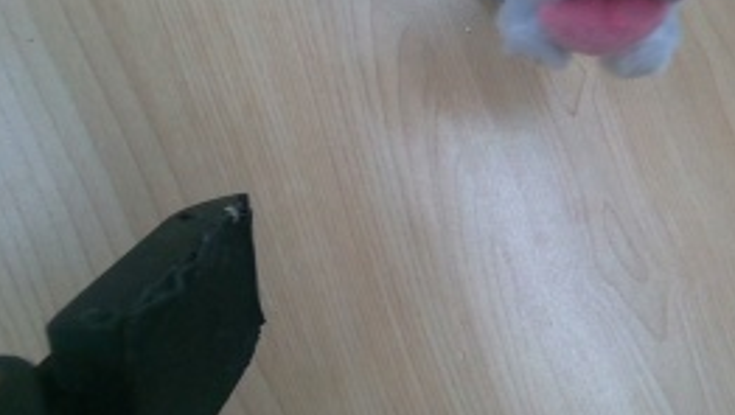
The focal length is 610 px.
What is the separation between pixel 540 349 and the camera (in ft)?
0.778

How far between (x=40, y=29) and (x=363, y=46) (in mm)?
116

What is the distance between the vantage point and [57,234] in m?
0.237

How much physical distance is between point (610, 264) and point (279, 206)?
0.132 metres

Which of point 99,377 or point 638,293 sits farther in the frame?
point 638,293

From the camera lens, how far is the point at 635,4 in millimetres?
135

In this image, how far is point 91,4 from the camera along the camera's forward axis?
23.5cm

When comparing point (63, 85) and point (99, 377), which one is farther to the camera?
point (63, 85)

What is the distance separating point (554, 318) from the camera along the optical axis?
237 millimetres

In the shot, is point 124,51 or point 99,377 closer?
point 99,377

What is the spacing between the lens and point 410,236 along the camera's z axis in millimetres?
236

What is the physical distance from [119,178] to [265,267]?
2.44 inches

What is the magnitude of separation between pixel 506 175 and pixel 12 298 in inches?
7.34

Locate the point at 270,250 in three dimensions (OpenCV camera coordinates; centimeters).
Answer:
(-3.5, 1.6, 23.7)

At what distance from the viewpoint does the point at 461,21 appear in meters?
0.235

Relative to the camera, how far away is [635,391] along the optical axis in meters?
0.237

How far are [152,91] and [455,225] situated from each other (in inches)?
4.87

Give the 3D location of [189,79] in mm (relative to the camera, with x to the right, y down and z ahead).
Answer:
(-65, -48, 236)

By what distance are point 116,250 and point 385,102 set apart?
0.113m

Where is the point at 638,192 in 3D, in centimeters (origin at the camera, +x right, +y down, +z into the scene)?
(11.0, -0.6, 23.6)

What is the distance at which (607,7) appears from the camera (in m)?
0.137
